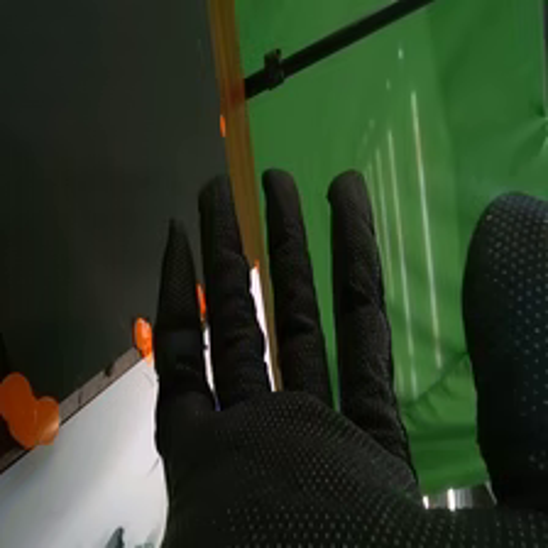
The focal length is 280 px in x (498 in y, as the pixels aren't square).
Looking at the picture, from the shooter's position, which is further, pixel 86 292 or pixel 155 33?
pixel 155 33

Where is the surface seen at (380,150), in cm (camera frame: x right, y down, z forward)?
(48.6, -32.0, 129.0)

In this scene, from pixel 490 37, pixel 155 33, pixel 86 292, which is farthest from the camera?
pixel 490 37

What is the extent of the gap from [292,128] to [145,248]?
1.230 m

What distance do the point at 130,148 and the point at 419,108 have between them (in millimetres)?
1325

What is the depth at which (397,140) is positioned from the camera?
4.172 ft

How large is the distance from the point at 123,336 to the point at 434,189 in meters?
1.355

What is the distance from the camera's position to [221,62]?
0.415 m

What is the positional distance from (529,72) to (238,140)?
1.344m

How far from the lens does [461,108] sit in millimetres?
1202

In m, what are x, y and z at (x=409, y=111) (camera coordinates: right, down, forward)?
(0.607, -0.412, 1.252)

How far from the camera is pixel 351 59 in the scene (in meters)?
1.290

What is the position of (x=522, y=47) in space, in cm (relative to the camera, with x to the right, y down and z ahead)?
(101.5, -52.2, 113.5)

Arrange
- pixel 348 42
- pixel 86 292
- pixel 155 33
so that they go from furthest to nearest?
pixel 348 42 > pixel 155 33 > pixel 86 292

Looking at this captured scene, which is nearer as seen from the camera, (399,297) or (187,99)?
(187,99)

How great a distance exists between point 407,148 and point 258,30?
0.779 metres

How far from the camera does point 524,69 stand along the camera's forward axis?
3.724 ft

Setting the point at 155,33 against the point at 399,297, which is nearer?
the point at 155,33

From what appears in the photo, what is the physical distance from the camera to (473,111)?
1.190 m

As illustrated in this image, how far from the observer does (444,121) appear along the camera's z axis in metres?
1.221

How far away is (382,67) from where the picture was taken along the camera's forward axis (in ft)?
4.153

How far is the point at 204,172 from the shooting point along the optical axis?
0.323 metres

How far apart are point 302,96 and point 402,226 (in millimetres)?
591
